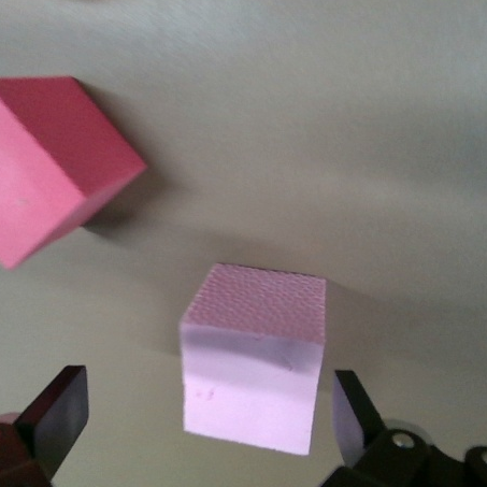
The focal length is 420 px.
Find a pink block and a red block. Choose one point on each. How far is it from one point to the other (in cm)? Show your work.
Pink block: at (255, 374), depth ≈ 17.8 cm
Red block: at (25, 166), depth ≈ 16.6 cm
Difference across the image ≈ 12.7 cm
Depth difference = 17.8 − 16.6 = 1.2 cm
Total distance = √(difference across the image² + depth difference²) = √(12.7² + 1.2²) = 12.8 cm
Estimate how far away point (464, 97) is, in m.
0.18
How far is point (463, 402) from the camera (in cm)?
23.1
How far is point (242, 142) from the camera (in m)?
0.20
